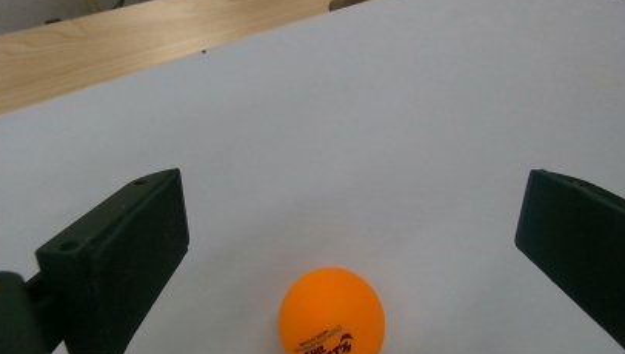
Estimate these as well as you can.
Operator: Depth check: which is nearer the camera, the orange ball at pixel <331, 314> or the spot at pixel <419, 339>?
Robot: orange ball at pixel <331, 314>
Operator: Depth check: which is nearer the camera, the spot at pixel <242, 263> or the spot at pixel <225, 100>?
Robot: spot at pixel <242, 263>
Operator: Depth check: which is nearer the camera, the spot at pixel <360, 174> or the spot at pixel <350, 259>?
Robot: spot at pixel <350, 259>
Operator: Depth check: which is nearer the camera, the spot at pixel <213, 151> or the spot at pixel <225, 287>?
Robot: spot at pixel <225, 287>
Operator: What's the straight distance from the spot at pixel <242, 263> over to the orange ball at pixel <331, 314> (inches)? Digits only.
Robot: 2.4
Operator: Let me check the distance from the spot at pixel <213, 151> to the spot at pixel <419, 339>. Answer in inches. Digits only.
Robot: 5.5
